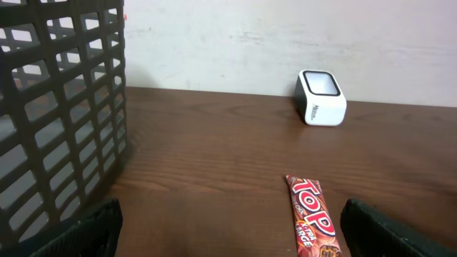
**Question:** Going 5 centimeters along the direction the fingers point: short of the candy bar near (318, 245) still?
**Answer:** Yes.

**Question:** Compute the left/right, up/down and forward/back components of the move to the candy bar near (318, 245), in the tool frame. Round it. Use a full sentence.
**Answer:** The gripper should go 10 centimeters right, 15 centimeters down and 10 centimeters forward.

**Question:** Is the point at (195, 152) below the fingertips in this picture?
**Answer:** No.

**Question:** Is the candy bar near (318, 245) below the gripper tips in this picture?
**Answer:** Yes.

